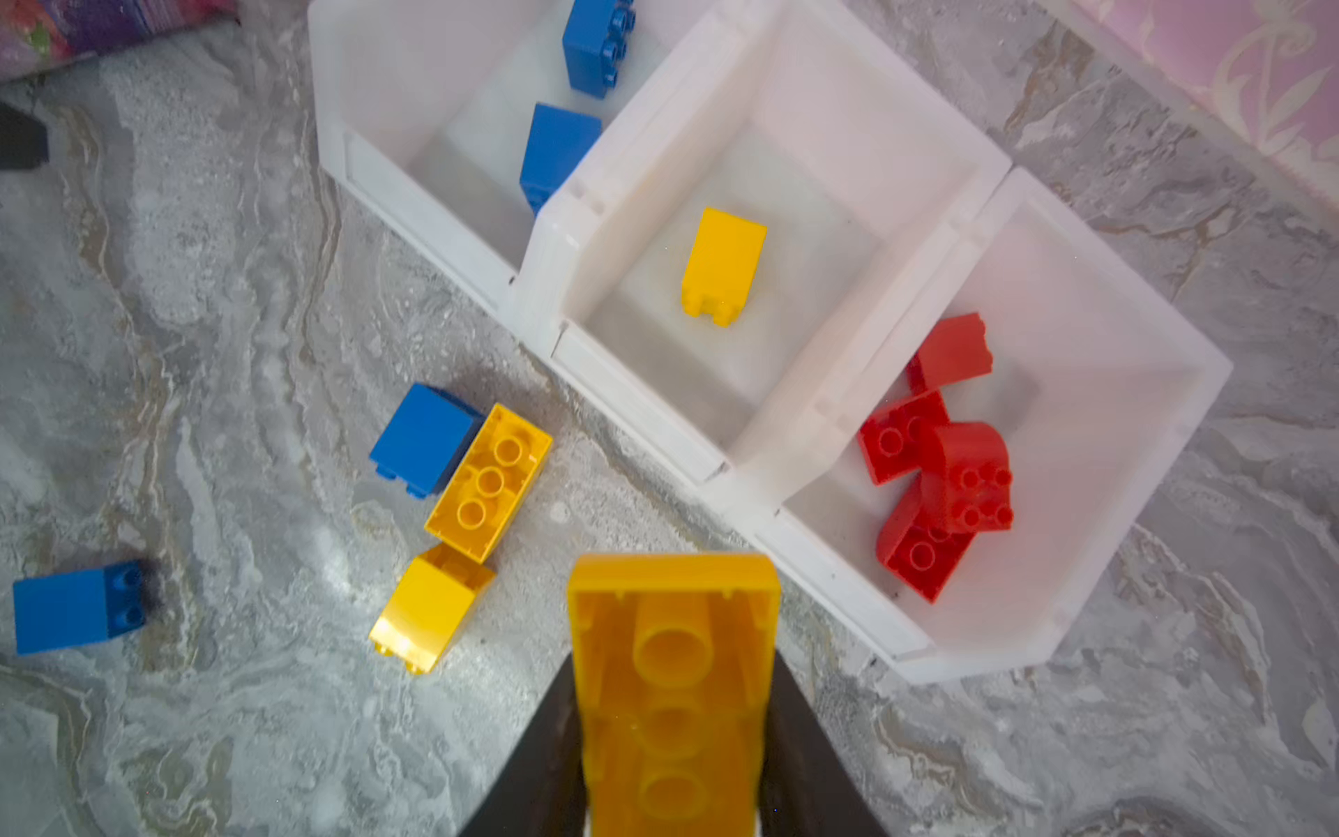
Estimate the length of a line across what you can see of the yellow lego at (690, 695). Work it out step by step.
True span ≈ 3.1 cm
Endpoints: (577, 695), (768, 695)
Apparent span = 768 - 577 = 191 px
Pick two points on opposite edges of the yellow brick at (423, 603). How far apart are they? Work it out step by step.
True span ≈ 3.2 cm
Endpoints: (397, 586), (459, 627)
Apparent span = sqrt((459 - 397)^2 + (627 - 586)^2) = 74 px
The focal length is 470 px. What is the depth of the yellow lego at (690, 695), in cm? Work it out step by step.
Depth = focal length * true span / apparent span = 470 * 3.1 / 191 = 7.6 cm
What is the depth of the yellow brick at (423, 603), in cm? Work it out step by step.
Depth = focal length * true span / apparent span = 470 * 3.2 / 74 = 20.3 cm
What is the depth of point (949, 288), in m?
0.184
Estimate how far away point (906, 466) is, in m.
0.236
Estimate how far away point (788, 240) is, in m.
0.261
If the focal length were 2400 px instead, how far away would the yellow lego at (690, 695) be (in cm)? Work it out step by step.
Depth = focal length * true span / apparent span = 2400 * 3.1 / 191 = 39.0 cm
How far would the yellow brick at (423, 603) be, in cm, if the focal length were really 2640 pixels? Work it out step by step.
Depth = focal length * true span / apparent span = 2640 * 3.2 / 74 = 114.2 cm
